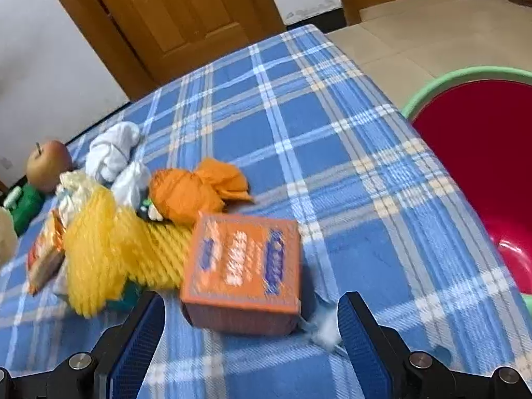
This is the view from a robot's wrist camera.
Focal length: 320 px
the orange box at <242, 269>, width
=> About 52 millimeters.
